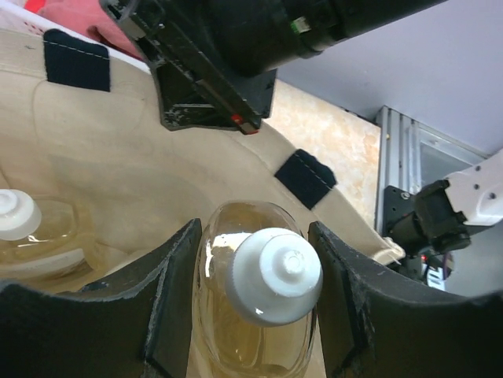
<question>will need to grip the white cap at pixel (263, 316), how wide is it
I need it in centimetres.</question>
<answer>About 3.4 centimetres across.</answer>
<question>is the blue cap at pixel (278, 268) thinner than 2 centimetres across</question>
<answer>I don't see the blue cap anywhere in the frame.</answer>
